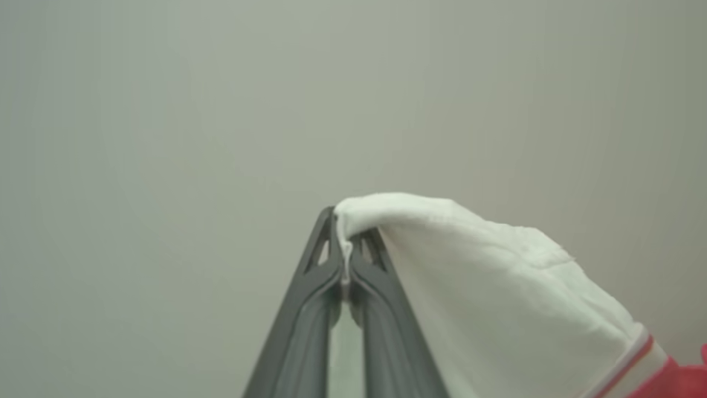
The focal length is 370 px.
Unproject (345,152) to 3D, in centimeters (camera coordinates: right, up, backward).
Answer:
(-0.8, 4.5, -34.6)

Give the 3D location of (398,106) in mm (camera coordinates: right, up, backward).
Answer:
(45, 93, -360)

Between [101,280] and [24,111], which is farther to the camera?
[24,111]

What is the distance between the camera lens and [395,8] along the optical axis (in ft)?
1.234

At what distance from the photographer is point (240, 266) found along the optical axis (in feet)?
1.075

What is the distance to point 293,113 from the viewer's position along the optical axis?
0.346 metres

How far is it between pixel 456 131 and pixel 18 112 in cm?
46.3

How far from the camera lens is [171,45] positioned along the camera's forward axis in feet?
1.172

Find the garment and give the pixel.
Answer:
(501,310)

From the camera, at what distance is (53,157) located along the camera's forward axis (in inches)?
14.22

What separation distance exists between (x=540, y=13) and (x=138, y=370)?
53.9 cm

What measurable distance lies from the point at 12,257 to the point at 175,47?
26.1 centimetres

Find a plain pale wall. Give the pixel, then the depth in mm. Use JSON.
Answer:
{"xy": [152, 125], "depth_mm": 344}

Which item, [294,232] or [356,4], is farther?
[356,4]

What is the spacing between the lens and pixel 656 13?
1.315ft

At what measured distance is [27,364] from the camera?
305mm

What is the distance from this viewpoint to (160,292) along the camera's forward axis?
320mm

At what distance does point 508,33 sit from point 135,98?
395mm
